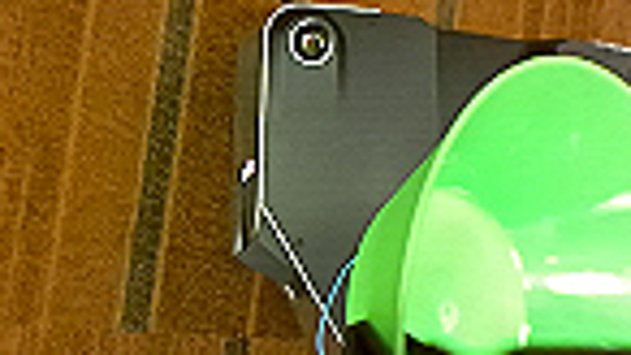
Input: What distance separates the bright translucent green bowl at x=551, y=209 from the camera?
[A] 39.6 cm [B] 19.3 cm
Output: [B]
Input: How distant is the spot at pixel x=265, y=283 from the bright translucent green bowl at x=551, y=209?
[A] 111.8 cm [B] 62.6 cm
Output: [B]
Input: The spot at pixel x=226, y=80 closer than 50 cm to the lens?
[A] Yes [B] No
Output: [B]
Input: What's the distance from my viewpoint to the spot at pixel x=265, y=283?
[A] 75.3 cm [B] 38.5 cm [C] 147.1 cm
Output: [A]
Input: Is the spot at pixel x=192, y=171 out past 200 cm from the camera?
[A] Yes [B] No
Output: [B]
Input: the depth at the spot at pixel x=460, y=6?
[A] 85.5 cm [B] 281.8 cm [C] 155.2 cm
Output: [A]
